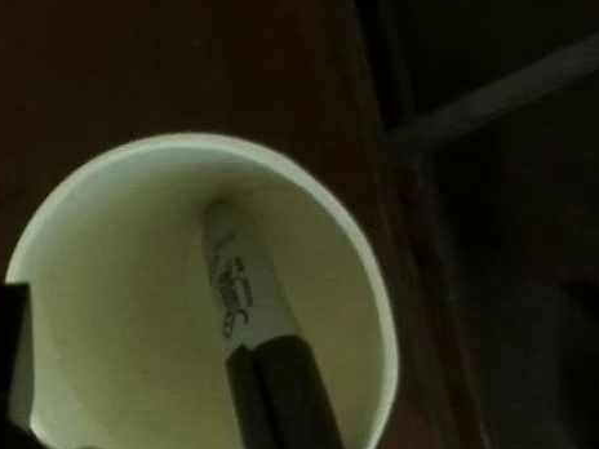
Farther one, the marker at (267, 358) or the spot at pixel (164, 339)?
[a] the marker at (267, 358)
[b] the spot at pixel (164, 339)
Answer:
b
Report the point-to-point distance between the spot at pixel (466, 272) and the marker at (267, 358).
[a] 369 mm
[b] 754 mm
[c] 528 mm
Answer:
a
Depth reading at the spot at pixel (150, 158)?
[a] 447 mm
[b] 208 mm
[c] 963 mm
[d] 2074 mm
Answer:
b
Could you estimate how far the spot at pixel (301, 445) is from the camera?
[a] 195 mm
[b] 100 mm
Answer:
a
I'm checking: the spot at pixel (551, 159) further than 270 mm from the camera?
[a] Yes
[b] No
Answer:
a
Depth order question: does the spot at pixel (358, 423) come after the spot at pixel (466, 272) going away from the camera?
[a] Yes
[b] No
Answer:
b
